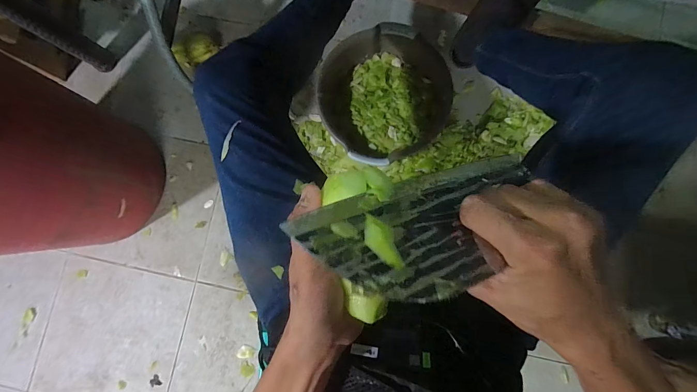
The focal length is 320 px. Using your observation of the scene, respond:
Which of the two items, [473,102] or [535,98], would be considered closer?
[535,98]

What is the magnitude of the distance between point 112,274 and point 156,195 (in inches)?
10.15

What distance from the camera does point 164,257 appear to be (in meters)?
0.906

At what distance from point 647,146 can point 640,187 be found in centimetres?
4.5

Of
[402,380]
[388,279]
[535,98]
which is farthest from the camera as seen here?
[535,98]

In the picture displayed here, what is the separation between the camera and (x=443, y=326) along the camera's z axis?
30.4 cm

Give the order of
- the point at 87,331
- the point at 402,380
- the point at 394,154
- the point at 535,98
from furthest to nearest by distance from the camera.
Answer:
1. the point at 87,331
2. the point at 394,154
3. the point at 535,98
4. the point at 402,380

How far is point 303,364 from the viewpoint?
239mm

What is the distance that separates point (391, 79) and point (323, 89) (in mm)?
197

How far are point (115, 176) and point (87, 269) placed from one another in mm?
377

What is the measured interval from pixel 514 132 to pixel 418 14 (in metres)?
0.469

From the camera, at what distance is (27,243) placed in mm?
641

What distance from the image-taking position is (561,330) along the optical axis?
19.9 cm

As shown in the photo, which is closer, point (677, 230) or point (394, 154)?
point (394, 154)

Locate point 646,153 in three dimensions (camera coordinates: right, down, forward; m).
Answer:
(0.304, -0.043, 0.324)

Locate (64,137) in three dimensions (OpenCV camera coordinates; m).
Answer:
(-0.517, -0.106, 0.577)

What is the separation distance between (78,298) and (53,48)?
0.726m

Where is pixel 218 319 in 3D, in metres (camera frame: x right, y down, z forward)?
(-0.361, 0.343, 0.883)

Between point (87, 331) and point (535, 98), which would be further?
point (87, 331)

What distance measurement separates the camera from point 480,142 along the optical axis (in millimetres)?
903

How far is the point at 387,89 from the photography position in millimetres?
895

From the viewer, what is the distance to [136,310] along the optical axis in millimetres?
902

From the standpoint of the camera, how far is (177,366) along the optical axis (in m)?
0.879
